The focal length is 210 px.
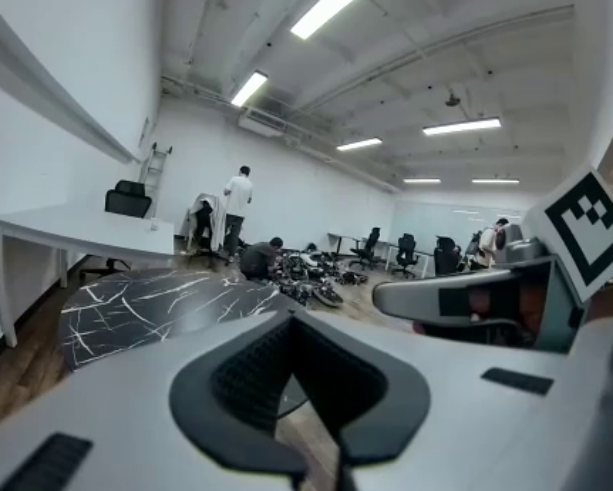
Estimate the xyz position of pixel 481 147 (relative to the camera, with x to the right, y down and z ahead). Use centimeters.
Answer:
(450.5, -226.8, 425.8)

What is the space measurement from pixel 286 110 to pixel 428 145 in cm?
388.0

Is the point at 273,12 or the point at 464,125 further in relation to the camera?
the point at 464,125

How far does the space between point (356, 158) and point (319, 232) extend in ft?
7.951

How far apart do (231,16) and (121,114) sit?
70.74 inches

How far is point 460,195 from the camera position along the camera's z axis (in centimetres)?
553.6

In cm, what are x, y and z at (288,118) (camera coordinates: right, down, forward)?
(-40.3, -291.6, 437.5)

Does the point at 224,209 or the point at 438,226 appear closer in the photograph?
the point at 224,209

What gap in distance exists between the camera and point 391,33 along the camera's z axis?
68.48 inches

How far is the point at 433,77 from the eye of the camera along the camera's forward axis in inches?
96.70

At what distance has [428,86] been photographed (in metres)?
2.697

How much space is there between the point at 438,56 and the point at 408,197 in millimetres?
4927

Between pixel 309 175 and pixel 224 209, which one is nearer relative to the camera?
pixel 224 209

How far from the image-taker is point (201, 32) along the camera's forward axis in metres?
1.813

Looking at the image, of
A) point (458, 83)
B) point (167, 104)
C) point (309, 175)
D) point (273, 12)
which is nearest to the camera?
point (273, 12)

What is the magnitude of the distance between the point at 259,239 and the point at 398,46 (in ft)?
15.155

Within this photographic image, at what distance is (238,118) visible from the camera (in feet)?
13.885

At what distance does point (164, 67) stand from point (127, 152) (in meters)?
1.665

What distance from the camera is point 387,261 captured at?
565.9 centimetres

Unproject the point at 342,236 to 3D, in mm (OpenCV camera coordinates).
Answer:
(1041, -238, 6263)

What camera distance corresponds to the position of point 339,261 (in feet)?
18.212

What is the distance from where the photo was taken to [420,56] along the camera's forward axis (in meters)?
1.893

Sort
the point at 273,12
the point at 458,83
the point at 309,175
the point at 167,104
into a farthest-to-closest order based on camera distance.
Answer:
the point at 309,175 → the point at 167,104 → the point at 458,83 → the point at 273,12
